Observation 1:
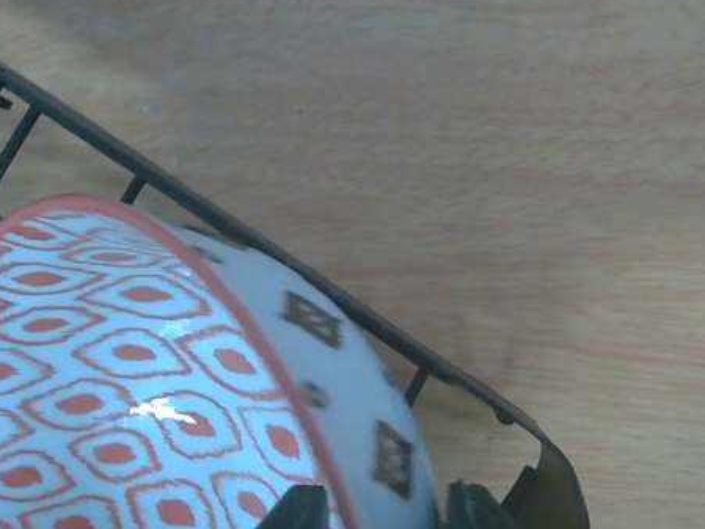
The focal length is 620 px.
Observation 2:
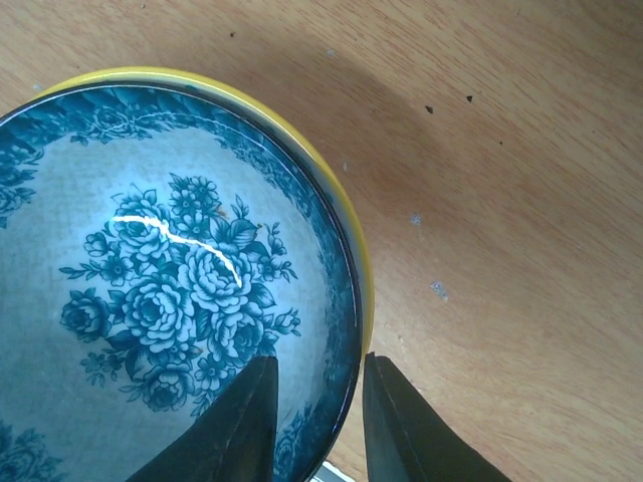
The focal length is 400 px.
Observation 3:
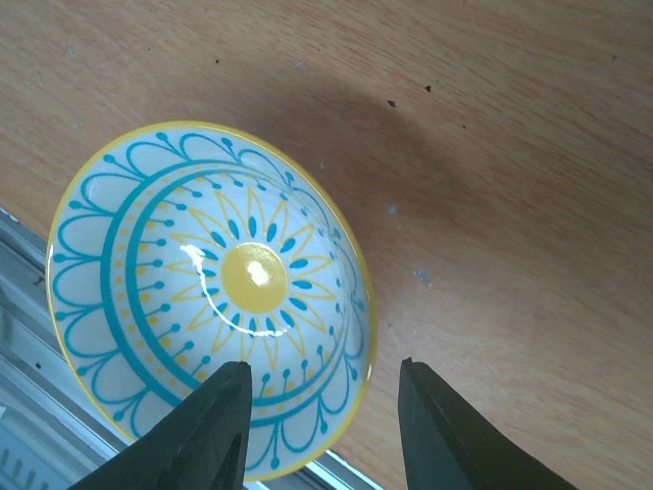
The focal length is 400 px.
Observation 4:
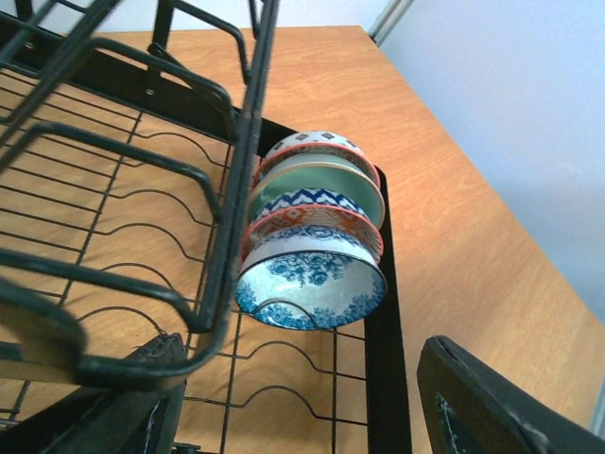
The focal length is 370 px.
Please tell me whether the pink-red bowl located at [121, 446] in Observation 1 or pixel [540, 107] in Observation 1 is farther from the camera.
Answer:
Pixel [540, 107] in Observation 1.
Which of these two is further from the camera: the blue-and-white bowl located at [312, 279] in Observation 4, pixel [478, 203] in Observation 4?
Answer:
Pixel [478, 203] in Observation 4.
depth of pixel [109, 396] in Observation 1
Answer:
Approx. 13.2 cm.
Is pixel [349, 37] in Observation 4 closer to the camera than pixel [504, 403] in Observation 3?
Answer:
Nope.
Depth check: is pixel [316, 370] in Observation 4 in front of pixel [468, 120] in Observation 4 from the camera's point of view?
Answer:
Yep.
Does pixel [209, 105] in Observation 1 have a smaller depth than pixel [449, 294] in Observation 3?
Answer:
Nope.
